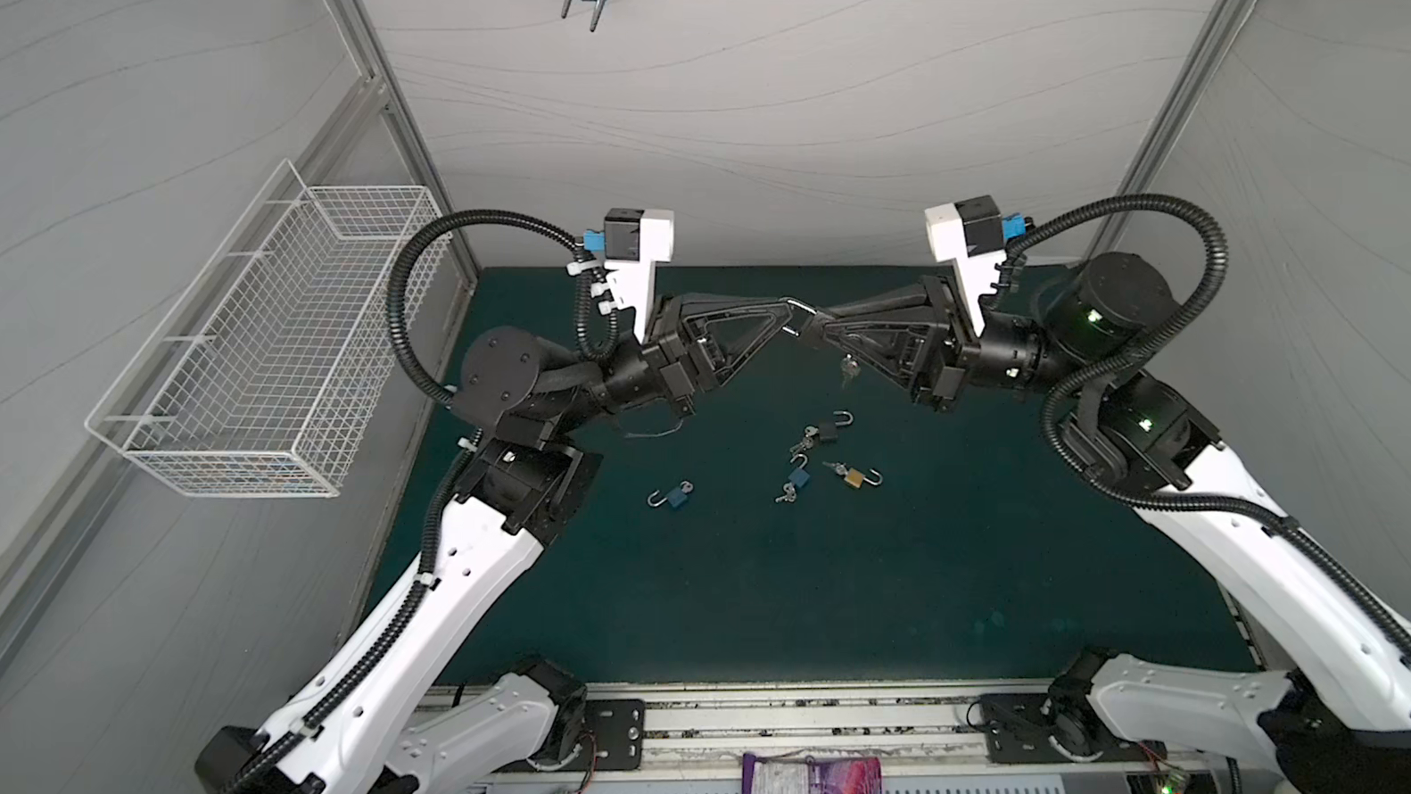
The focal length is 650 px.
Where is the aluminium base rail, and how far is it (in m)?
(687, 727), 0.765 m
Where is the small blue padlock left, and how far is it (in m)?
(655, 499), 0.939 m
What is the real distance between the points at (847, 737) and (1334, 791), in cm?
46.5
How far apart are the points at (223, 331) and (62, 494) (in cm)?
18.6
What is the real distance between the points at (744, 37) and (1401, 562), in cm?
87.0
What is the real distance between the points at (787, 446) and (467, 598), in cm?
60.1
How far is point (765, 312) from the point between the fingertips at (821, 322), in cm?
4.5
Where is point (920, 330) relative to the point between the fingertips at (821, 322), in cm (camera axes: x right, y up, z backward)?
6.8, -0.6, 3.3
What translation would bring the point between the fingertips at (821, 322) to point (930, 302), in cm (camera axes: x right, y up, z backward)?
7.9, 1.4, 1.7
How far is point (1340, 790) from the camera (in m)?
0.43
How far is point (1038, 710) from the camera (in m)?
0.76
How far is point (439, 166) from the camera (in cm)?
108.4
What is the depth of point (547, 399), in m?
0.42
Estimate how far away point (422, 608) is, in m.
0.42
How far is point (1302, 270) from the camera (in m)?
0.80
